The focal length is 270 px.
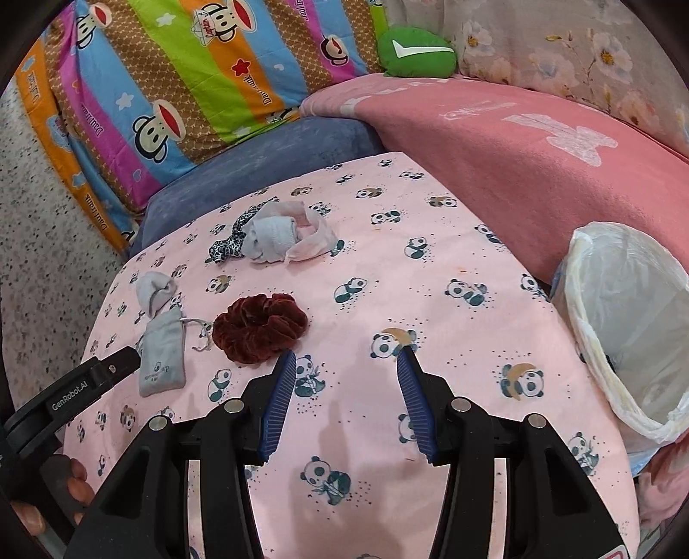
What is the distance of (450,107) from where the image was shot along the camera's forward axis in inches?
17.57

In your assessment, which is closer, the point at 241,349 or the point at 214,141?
the point at 241,349

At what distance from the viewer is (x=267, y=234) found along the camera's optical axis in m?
0.262

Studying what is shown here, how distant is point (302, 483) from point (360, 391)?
0.261 ft

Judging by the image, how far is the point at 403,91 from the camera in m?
0.631

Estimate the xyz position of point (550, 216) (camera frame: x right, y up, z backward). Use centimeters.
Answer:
(32.2, 11.5, -31.8)

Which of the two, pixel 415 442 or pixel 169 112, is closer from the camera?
pixel 415 442

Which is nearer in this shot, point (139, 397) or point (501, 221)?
point (139, 397)

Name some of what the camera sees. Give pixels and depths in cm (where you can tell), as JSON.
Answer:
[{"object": "pink blanket", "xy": [516, 163], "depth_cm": 33.0}, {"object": "white bag", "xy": [624, 322]}, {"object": "striped monkey-print pillow", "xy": [172, 86]}, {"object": "green cushion", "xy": [415, 51]}, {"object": "scrunchie", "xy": [258, 327], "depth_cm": 20.8}]

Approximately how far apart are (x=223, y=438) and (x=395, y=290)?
192mm

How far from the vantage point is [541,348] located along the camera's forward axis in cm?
15.9

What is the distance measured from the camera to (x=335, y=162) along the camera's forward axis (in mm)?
680

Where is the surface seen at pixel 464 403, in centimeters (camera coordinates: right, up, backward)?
(3.8, -3.7, -7.5)

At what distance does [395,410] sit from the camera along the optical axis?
0.164 meters

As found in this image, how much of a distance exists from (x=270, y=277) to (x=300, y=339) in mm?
93

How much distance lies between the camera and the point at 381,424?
0.161m

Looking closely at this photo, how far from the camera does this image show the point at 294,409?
18.1 centimetres

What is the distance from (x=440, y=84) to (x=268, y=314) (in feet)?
3.050
